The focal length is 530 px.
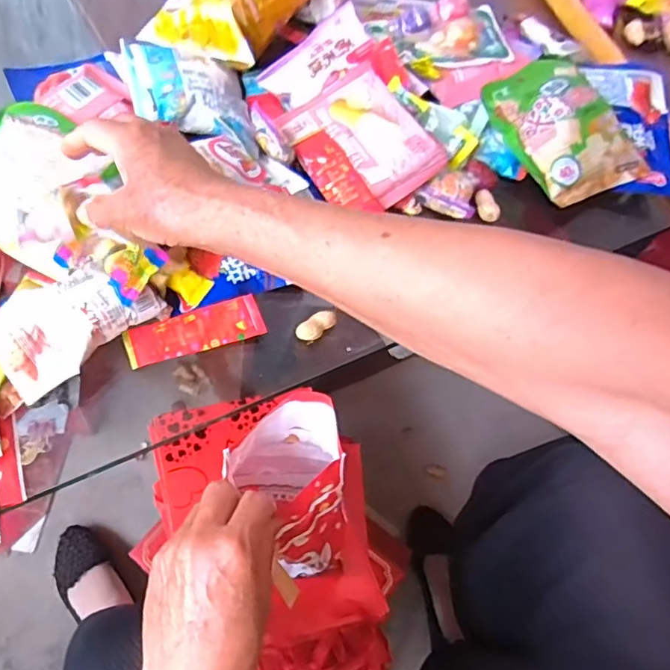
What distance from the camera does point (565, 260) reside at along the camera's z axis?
0.24 metres

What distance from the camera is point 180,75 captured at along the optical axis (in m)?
0.50

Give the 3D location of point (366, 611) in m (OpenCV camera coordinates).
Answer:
(0.029, 0.270, 0.496)

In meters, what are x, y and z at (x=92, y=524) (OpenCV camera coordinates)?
(-0.378, 0.296, 0.742)

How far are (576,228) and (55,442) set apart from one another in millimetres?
760

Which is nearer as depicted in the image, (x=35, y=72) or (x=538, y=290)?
(x=538, y=290)

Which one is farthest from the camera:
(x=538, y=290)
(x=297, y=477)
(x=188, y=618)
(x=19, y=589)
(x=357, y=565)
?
(x=19, y=589)

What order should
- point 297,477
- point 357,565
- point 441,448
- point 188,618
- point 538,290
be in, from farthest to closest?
point 441,448 → point 357,565 → point 297,477 → point 188,618 → point 538,290

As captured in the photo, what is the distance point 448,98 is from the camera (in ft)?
1.93

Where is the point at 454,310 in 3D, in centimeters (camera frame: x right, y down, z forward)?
(5.1, -0.9, 25.2)

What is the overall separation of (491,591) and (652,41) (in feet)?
2.19

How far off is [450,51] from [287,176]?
24.5 cm

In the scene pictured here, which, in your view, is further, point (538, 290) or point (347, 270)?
point (347, 270)

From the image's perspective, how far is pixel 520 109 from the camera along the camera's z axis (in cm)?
56.3

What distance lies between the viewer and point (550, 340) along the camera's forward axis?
237 millimetres

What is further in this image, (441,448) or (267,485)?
(441,448)

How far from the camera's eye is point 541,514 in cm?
48.9

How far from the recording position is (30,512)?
0.72m

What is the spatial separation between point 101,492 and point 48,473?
0.333 feet

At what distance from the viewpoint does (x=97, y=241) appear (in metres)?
0.38

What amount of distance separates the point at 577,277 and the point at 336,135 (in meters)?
0.34

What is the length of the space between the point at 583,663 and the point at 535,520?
4.62 inches

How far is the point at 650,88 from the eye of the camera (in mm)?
642
